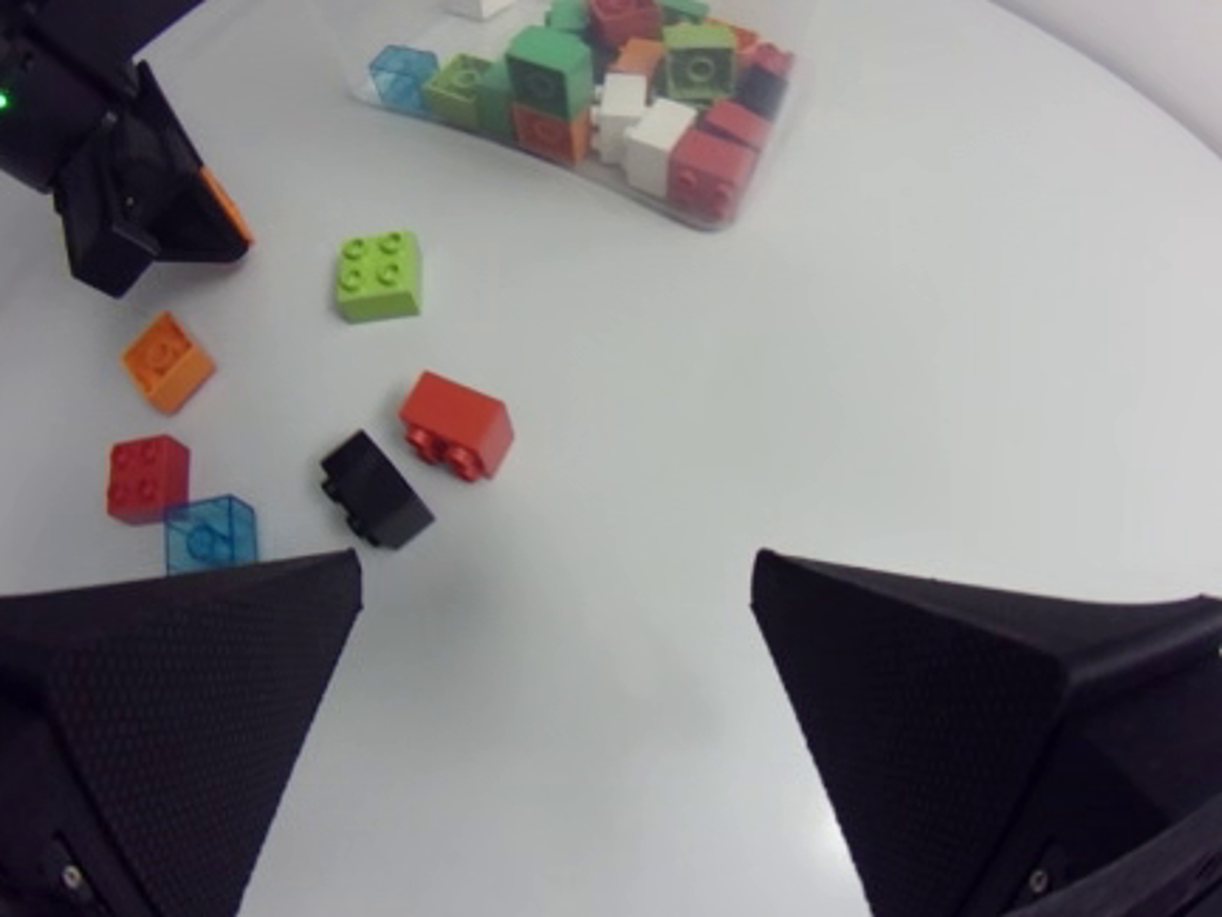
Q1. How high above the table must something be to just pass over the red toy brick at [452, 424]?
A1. Around 32mm

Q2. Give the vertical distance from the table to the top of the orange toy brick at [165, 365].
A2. Around 20mm

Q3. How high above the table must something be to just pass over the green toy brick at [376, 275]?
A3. Around 22mm

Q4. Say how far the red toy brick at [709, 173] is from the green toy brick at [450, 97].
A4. Around 133mm

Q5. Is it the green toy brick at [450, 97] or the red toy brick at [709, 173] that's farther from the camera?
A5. The green toy brick

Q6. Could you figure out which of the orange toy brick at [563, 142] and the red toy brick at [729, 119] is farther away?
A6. The orange toy brick

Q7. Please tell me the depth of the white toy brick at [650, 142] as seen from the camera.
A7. Around 241mm

